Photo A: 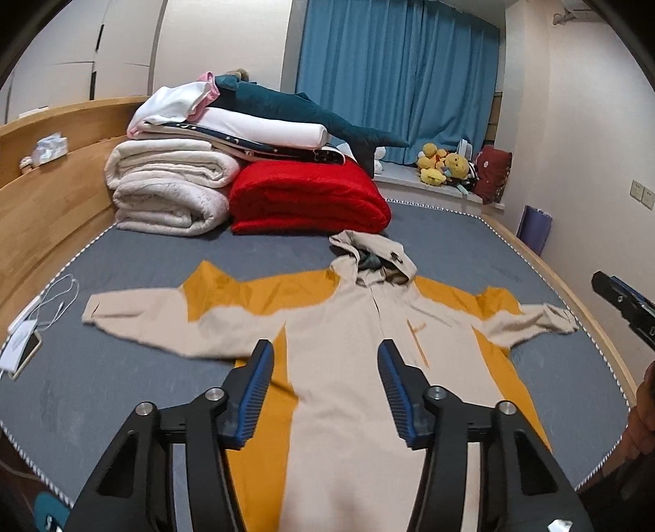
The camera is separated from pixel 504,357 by 0.471 metres.
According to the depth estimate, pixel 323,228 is 0.891 metres from the camera.
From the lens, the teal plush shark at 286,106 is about 0.822 metres away.
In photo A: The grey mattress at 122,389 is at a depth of 0.327 metres.
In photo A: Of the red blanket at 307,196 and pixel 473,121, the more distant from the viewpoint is pixel 473,121.
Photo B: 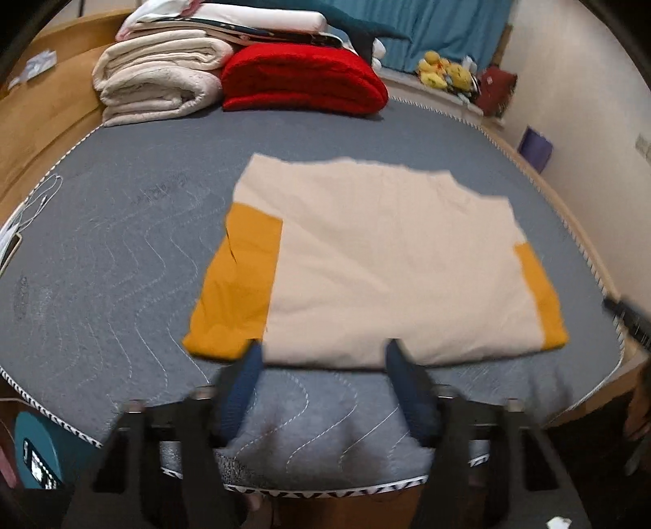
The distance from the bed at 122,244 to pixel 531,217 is 1.082 metres.
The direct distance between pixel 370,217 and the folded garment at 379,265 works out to 0.099 metres.
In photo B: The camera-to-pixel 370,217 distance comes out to 0.397 metres.
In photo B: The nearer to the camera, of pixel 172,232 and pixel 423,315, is pixel 423,315.
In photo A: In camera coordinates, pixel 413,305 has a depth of 0.622 metres.
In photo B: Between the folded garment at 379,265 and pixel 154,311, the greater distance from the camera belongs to the folded garment at 379,265.
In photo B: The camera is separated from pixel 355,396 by 0.234 metres.
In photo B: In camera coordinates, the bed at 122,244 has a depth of 0.297 metres.
